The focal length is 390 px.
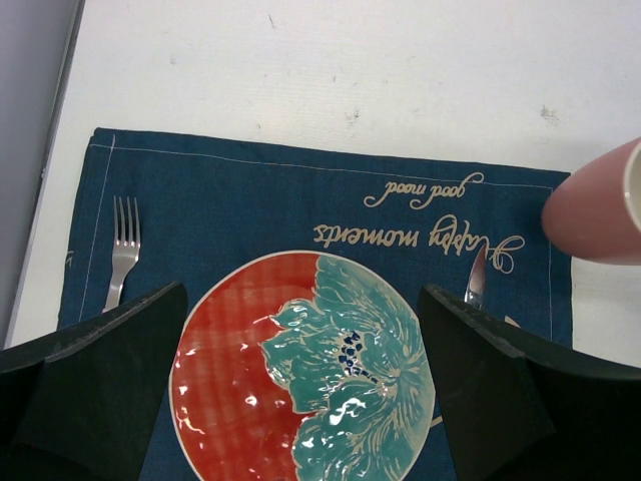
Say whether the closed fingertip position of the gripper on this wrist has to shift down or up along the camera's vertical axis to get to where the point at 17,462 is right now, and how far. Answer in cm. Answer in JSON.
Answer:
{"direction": "down", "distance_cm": 2.1}

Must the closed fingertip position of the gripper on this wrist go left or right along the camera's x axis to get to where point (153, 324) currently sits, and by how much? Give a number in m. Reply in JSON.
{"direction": "left", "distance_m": 0.045}

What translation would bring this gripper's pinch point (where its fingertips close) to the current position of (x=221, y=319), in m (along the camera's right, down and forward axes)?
(-0.074, 0.044, 0.179)

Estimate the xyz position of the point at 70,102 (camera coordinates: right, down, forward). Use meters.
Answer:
(-0.240, -0.141, 0.377)

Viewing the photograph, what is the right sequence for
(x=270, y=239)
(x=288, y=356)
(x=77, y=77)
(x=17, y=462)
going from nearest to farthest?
1. (x=17, y=462)
2. (x=288, y=356)
3. (x=270, y=239)
4. (x=77, y=77)

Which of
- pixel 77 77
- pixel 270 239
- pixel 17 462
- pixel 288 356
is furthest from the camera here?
pixel 77 77

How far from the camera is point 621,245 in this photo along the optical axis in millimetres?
243

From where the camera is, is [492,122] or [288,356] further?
[492,122]

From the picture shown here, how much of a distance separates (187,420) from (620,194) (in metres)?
0.337

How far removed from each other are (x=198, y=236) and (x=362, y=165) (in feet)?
0.543

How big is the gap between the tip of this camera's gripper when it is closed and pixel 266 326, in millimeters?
197

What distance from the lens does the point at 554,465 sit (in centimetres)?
6.9

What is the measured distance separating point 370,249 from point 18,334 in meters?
0.321

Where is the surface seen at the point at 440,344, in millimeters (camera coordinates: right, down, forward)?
(39, 31, 123)

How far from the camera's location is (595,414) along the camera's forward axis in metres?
0.055

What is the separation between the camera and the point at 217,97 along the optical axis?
1.251 ft

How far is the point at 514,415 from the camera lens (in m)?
0.078

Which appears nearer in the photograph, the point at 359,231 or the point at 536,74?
the point at 359,231

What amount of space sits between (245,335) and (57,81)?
1.092ft

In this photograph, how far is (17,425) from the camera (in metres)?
0.066

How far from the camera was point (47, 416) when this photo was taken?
0.073 m

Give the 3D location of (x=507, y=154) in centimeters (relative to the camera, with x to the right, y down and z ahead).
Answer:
(18.6, -9.0, 37.8)

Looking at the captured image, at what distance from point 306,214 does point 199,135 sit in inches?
5.09

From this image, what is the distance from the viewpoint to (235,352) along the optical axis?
331 mm

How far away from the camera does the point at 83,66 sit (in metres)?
0.384

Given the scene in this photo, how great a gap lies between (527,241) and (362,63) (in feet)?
0.772

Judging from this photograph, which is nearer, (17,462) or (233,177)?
(17,462)
